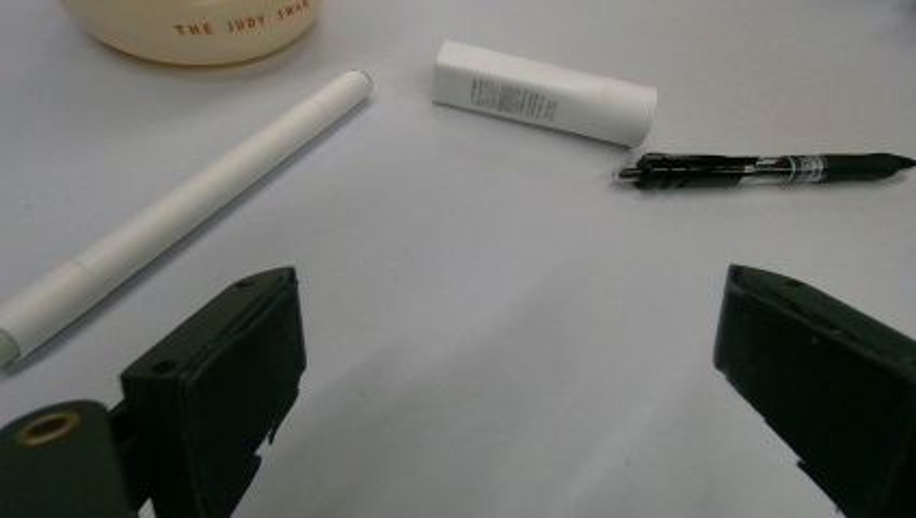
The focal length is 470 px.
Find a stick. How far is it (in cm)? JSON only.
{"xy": [184, 201], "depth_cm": 14.1}
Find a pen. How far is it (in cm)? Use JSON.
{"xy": [763, 169], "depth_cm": 19.1}
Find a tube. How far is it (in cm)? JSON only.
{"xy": [545, 93], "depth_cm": 18.4}
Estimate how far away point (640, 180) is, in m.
0.182
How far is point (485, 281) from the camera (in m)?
0.152
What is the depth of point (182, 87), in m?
0.184
